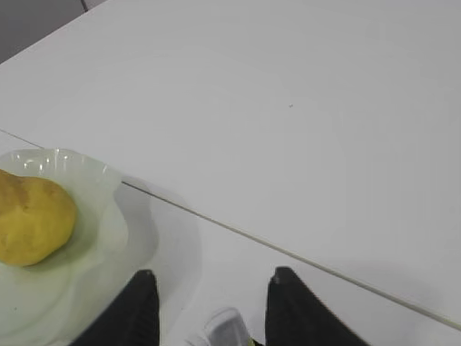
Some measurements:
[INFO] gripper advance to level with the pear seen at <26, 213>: 0.203 m
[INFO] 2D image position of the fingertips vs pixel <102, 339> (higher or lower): higher
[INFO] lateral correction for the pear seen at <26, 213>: left
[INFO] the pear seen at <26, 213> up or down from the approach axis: down
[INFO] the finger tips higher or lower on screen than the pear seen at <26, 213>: lower
